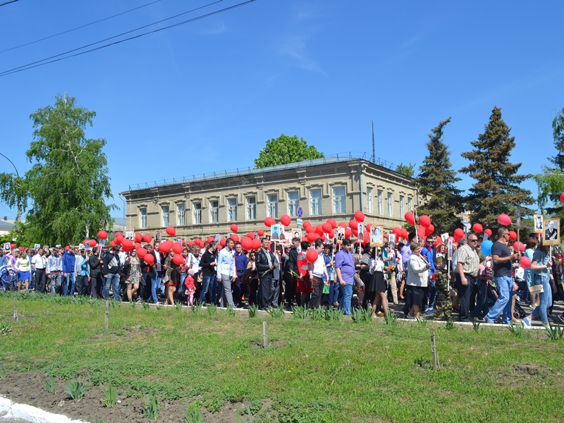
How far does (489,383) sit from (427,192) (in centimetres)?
3928

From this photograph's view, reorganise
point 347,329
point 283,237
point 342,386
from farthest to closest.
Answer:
point 283,237, point 347,329, point 342,386

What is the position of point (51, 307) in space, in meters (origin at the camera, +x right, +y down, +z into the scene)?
(-6.42, 2.67, 13.98)

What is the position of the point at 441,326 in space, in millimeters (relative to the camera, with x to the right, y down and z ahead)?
(2978, 2135, 9225)

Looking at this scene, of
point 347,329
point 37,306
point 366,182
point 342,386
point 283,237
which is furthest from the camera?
point 366,182

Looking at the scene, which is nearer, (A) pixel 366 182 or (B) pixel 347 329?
(B) pixel 347 329

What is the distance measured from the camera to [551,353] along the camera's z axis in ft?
22.5

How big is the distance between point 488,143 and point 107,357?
38882 millimetres

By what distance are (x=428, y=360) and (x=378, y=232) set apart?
32.2 ft

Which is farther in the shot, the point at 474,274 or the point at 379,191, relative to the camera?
the point at 379,191

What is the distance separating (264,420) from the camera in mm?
5212

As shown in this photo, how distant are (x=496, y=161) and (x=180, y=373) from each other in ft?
128

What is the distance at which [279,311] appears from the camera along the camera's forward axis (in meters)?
10.9

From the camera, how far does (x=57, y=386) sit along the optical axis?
685 cm

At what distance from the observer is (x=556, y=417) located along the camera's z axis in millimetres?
4824

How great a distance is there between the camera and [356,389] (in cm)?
588

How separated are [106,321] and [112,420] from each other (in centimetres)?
501

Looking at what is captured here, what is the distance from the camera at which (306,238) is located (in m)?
19.1

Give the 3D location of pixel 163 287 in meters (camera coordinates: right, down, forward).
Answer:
(-4.12, 2.64, 17.46)

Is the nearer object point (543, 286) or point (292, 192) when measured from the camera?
point (543, 286)

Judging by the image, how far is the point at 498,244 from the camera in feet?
31.6

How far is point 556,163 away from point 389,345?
157 feet

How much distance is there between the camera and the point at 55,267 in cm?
1983
